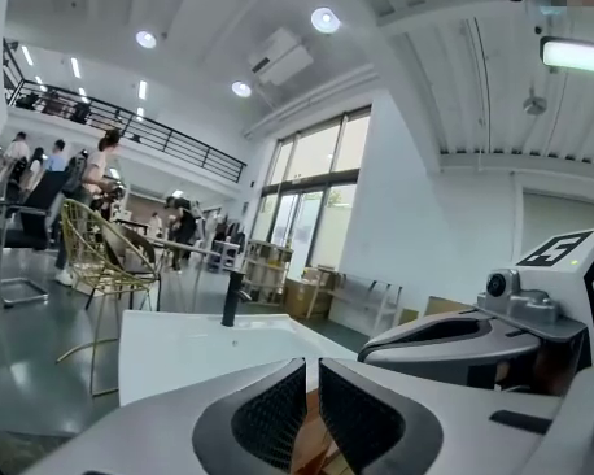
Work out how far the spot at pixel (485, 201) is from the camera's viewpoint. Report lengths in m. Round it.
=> 1.7 metres
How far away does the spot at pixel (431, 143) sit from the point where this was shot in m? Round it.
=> 1.8 metres
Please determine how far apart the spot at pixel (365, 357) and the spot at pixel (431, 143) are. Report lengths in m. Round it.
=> 2.4 metres
